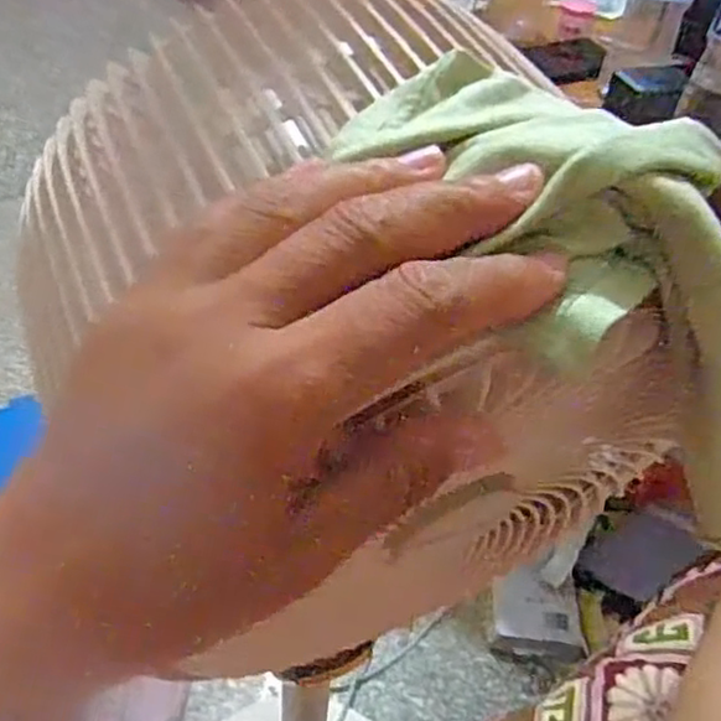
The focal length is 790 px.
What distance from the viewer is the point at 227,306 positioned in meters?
0.17

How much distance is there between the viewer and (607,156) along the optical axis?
0.632ft

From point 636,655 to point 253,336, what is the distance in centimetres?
60.4

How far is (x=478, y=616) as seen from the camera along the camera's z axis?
3.761ft

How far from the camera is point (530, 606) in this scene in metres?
1.15

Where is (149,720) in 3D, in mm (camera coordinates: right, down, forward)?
(-274, 467, 999)

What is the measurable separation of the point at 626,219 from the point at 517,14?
2.843ft

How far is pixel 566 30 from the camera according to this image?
95.1 centimetres

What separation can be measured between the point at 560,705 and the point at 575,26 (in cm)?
75.1

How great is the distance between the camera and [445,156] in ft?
0.67

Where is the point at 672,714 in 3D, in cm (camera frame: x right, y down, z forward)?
(23.6, 26.9, 60.0)

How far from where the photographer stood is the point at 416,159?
0.20m

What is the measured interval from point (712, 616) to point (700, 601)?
3.0cm

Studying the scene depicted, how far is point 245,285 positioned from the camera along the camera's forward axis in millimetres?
174

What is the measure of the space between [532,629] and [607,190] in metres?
1.04

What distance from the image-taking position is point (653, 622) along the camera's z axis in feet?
2.28

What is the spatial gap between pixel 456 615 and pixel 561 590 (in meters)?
0.16

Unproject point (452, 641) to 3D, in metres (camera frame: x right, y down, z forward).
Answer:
(0.132, 0.404, 1.127)
